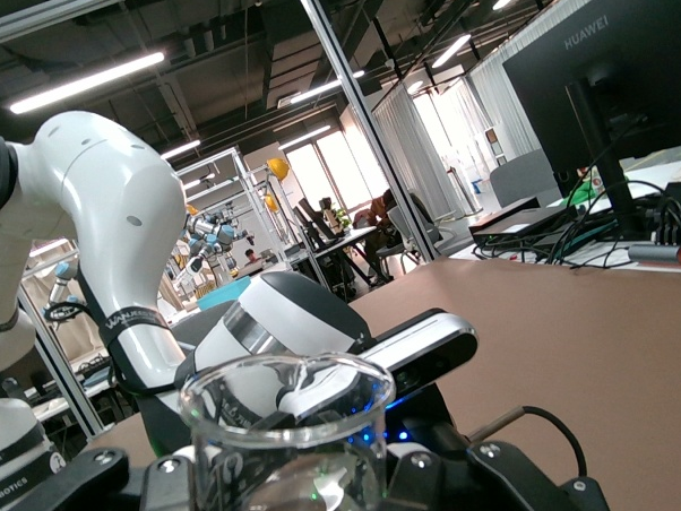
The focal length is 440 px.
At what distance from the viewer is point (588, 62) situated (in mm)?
877

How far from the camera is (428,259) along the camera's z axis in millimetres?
1456

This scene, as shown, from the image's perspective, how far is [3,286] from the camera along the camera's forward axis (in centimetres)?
57.0

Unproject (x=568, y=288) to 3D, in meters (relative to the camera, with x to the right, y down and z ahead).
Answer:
(0.396, 0.058, 0.758)

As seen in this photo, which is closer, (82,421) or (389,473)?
(389,473)

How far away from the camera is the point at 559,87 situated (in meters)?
0.970

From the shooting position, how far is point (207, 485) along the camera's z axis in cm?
10.8

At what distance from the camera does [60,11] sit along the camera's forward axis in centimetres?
121.6

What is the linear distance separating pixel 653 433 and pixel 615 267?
1.545 ft

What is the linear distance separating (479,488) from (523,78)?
3.804ft

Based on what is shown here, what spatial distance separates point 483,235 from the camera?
1.289 meters

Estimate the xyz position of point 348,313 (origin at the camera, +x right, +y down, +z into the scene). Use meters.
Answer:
(0.006, 0.039, 0.295)

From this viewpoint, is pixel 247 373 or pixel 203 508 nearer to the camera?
pixel 203 508

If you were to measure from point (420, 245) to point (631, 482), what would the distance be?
3.699 feet

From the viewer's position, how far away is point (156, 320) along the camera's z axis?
41.2 centimetres

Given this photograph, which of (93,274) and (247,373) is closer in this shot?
(247,373)

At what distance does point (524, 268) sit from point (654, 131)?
35.4 cm
